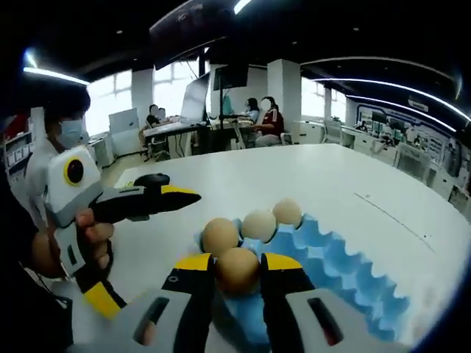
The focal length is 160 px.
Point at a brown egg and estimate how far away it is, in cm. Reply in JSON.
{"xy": [287, 211], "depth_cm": 18.7}
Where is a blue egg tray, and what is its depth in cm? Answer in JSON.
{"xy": [337, 271], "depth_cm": 10.9}
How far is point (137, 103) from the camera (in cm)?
323.2
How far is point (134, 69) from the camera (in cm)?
267.2
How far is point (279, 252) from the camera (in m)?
0.152
